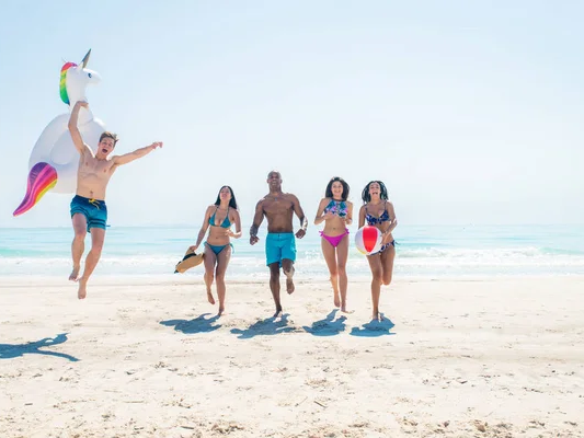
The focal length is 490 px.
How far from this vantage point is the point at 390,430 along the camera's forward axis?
128 inches

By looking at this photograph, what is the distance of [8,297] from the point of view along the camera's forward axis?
9367mm

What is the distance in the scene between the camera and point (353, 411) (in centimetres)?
360

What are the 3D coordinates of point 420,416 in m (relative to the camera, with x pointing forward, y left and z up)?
(3.48, -0.92, -1.42)

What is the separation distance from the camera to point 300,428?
130 inches

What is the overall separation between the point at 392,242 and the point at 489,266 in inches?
468

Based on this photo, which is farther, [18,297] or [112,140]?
[18,297]

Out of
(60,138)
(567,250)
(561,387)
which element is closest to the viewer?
(561,387)

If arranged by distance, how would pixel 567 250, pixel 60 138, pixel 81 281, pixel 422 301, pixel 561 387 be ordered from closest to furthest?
1. pixel 561 387
2. pixel 81 281
3. pixel 60 138
4. pixel 422 301
5. pixel 567 250

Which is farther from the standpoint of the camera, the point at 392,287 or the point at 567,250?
the point at 567,250

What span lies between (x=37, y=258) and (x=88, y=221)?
63.9ft

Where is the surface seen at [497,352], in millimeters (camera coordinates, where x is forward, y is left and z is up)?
(5218, -2214, -1431)

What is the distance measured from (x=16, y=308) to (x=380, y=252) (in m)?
6.00

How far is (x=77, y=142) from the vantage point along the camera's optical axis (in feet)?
20.3

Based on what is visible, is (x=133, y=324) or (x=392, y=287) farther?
(x=392, y=287)

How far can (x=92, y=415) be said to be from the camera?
11.7ft

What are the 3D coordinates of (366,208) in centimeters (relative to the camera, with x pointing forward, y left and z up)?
(737, -113, 16)

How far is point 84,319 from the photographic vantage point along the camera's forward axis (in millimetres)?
7205

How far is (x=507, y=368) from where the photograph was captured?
4.61 meters

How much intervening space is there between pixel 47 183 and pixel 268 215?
10.5 ft

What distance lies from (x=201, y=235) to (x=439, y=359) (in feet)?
13.7

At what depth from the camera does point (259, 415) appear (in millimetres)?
3550

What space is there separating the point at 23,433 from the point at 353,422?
7.32ft
